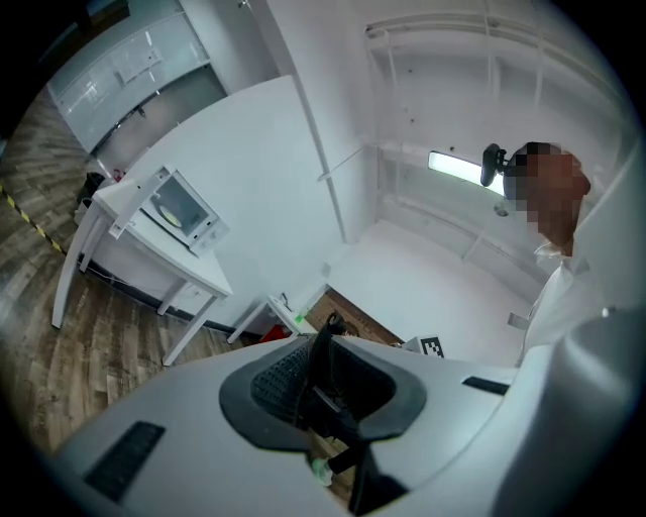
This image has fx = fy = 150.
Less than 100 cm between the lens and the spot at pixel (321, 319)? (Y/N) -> N
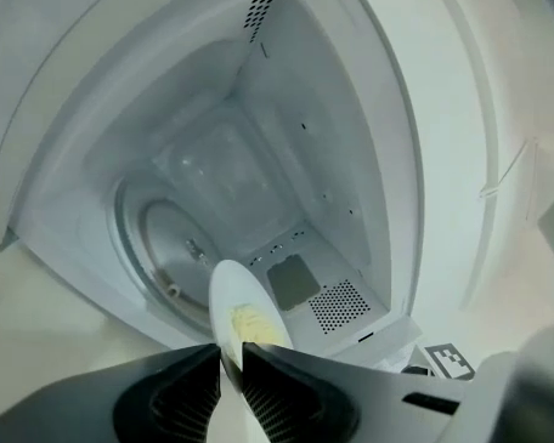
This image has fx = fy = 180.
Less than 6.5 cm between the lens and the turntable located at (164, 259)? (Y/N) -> N
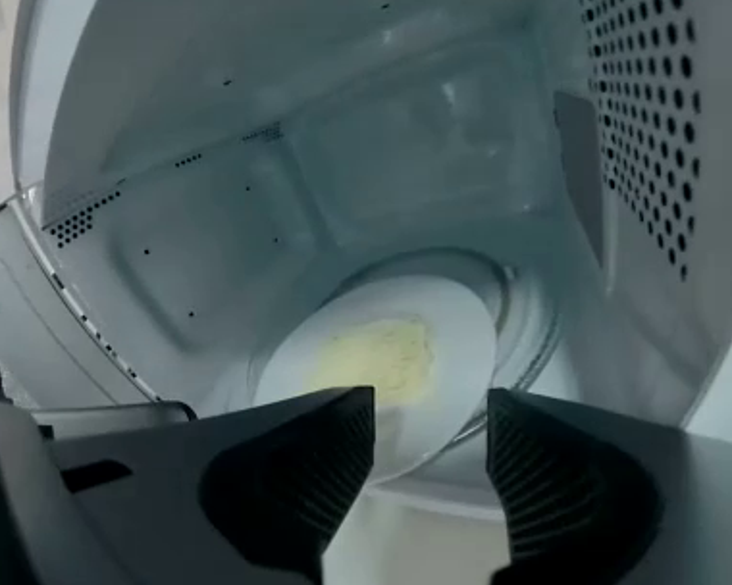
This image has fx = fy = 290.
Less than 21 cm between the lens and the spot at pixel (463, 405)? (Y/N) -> Y
